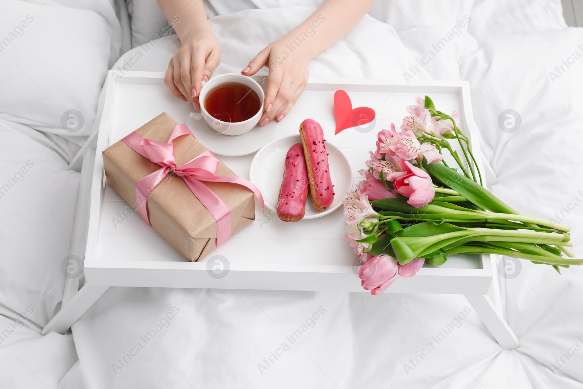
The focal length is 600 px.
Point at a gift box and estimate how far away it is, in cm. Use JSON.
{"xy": [179, 187], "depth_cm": 73.0}
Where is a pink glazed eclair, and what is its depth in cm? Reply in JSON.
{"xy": [317, 163], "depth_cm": 77.2}
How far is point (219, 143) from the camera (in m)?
0.825
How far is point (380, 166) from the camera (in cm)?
69.7
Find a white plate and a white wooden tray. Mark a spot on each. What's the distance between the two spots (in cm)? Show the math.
White plate: pixel (274, 174), depth ~ 81.4 cm
White wooden tray: pixel (266, 236), depth ~ 76.9 cm
Gap in the image plane ~ 8.2 cm
Depth gap = 81.4 - 76.9 = 4.5 cm
Distance = sqrt(gap in the image plane**2 + depth gap**2) = sqrt(8.2**2 + 4.5**2) = 9.4 cm
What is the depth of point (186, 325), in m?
0.849
